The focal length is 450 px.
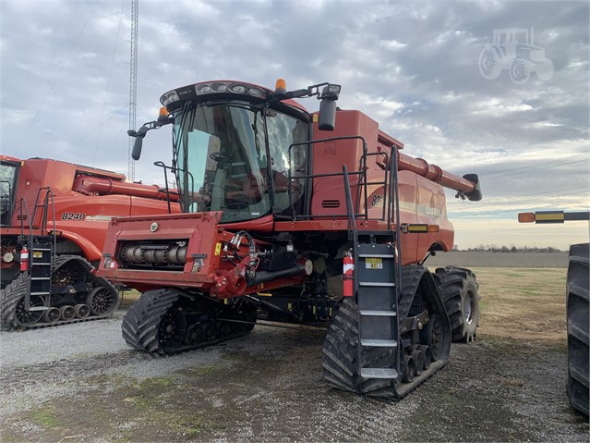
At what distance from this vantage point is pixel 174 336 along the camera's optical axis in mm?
6074

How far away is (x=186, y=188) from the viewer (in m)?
5.74

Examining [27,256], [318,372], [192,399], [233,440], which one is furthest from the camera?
[27,256]

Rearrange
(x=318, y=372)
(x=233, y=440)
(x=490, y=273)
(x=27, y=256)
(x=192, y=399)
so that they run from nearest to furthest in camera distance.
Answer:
(x=233, y=440) → (x=192, y=399) → (x=318, y=372) → (x=27, y=256) → (x=490, y=273)

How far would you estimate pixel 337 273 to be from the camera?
5723 millimetres

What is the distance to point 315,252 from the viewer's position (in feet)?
18.7

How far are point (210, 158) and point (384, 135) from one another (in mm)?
3015

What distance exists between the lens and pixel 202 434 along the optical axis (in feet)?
11.4

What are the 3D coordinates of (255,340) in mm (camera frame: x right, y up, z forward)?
(-609, -1826, 6926)

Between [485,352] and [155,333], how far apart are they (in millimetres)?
4392

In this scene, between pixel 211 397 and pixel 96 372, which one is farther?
pixel 96 372

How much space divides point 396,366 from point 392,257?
995 millimetres

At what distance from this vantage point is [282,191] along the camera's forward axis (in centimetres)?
550

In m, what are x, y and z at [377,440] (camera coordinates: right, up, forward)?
(0.61, -1.63, 3.36)

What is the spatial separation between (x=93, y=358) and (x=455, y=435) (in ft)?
14.9

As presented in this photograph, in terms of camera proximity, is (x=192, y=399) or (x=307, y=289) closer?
(x=192, y=399)

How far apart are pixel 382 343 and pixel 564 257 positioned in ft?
143

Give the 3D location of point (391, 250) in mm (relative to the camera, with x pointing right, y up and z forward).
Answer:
(924, -275, 4348)

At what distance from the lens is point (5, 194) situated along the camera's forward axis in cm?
946

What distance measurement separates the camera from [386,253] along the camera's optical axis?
4344 millimetres

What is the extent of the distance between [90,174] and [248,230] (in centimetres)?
691

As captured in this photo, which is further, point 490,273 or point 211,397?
point 490,273

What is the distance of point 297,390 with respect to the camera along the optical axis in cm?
450
